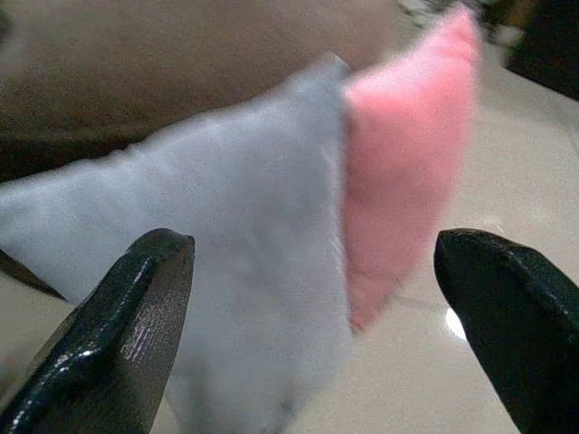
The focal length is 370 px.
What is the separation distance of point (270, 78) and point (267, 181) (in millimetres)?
133

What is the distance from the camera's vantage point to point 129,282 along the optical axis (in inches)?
2.66

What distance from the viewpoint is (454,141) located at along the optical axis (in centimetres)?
40.0

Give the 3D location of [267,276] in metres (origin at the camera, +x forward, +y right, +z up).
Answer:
(0.267, -0.015, -0.046)

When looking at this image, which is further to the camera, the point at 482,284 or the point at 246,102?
the point at 246,102

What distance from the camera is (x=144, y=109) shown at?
0.302 m

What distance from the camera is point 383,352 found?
0.554 metres

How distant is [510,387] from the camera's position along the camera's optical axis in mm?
74

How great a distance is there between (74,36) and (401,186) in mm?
331

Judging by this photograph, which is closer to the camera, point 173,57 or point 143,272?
point 143,272

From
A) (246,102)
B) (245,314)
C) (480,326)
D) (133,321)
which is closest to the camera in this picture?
(133,321)

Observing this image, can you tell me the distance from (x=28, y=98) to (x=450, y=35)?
41.8 centimetres

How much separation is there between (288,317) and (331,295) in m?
0.061

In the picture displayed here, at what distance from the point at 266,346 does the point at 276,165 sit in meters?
0.154

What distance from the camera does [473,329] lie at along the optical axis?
8.7 centimetres

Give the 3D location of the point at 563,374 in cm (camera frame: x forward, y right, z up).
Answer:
(6.3, 4.7, -2.8)

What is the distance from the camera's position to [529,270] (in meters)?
0.069

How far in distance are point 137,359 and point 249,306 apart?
0.212 m

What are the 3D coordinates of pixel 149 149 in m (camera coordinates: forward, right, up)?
(0.241, -0.091, 0.041)

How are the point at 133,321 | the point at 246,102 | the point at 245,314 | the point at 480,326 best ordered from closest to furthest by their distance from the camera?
the point at 133,321 < the point at 480,326 < the point at 245,314 < the point at 246,102

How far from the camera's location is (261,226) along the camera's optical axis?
0.250 meters

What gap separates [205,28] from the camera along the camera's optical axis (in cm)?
33.2

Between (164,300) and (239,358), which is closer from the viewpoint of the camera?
(164,300)
